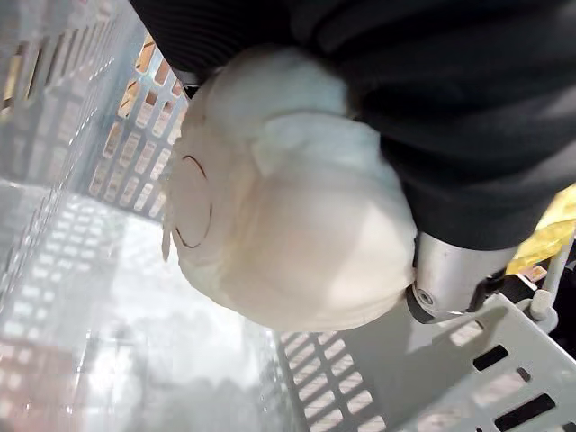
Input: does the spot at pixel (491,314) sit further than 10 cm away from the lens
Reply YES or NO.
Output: YES
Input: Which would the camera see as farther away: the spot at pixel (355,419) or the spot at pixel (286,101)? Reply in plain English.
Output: Farther: the spot at pixel (355,419)
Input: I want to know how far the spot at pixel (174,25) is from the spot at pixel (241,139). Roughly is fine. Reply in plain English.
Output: Roughly 3 cm in a straight line.
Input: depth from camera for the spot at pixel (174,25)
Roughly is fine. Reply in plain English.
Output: Depth: 7 cm.
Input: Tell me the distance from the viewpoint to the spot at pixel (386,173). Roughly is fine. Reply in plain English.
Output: It's about 7 cm away.
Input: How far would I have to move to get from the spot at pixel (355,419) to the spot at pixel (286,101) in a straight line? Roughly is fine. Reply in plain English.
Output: Straight line: 23 cm.
